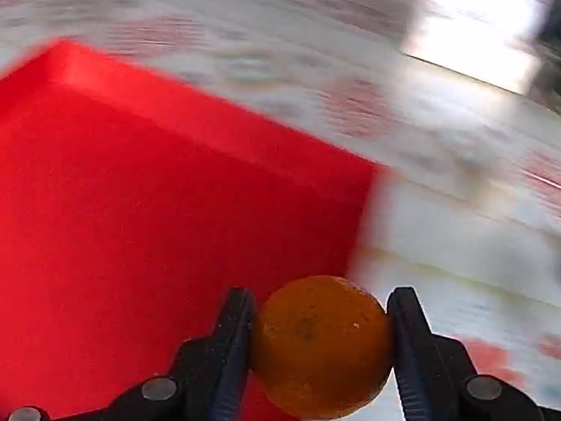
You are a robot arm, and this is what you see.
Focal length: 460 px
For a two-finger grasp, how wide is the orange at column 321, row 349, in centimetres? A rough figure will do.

Roughly 4 cm.

